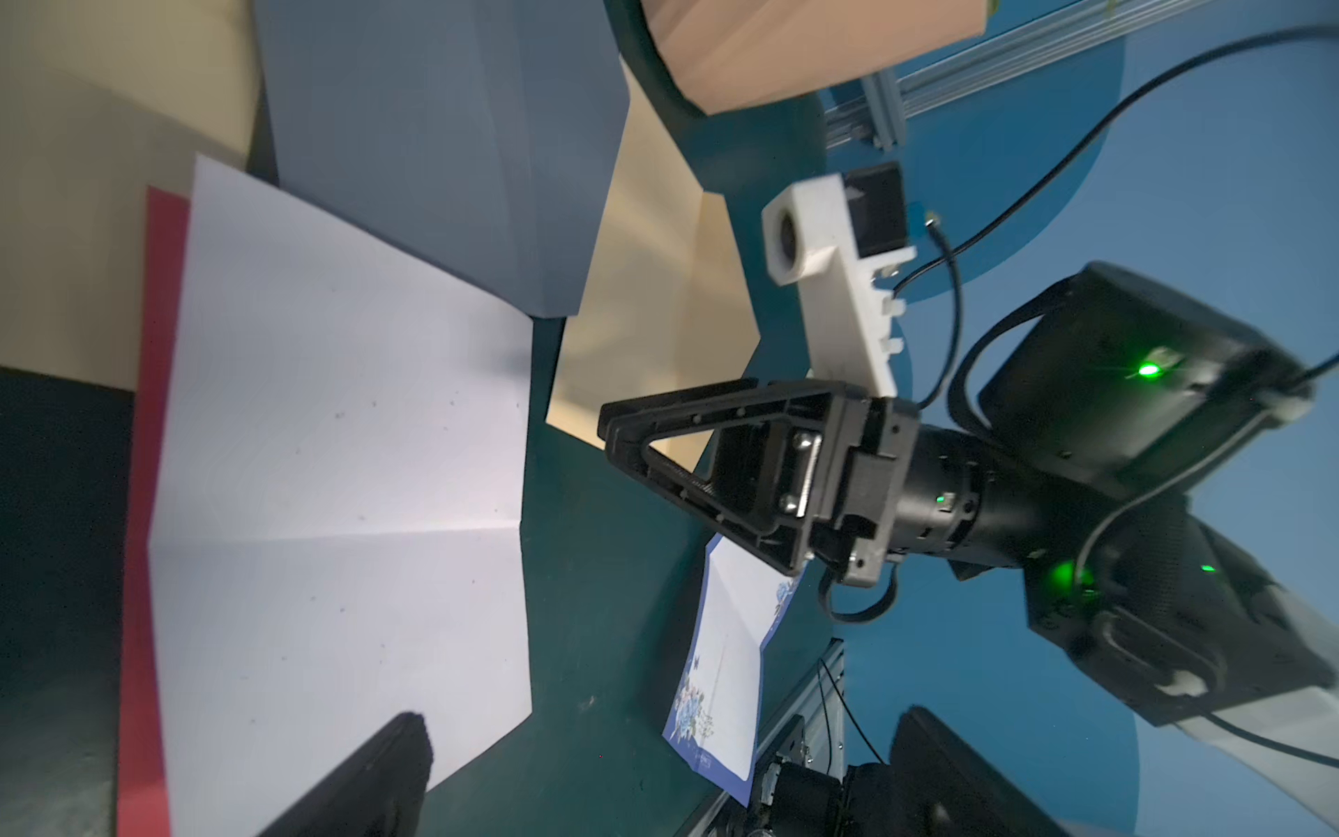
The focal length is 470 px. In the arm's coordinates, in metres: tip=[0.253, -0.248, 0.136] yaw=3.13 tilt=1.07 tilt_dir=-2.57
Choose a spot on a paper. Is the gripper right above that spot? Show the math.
Paper: pixel (337, 533)
Spot straight below the gripper: (365, 612)
Error right in the image: about -0.009 m
Error up in the image: about 0.027 m
Image right, in the arm's axes = (cos(yaw), sin(yaw)) = (cos(3.13), sin(3.13)) = (-1.000, 0.012)
Image up, in the arm's axes = (-sin(yaw), cos(yaw)) = (-0.012, -1.000)
Move = error right * image right + error up * image up = -0.009 * (-1.000, 0.012) + 0.027 * (-0.012, -1.000) = (0.009, -0.027) m
Target = tip + move = (0.253, -0.248) + (0.009, -0.027) = (0.262, -0.275) m
Distance to move = sqrt(0.009^2 + (-0.027)^2) = 0.028 m
Lined up (within 0.02 m)? 0.028 >= 0.02, so no
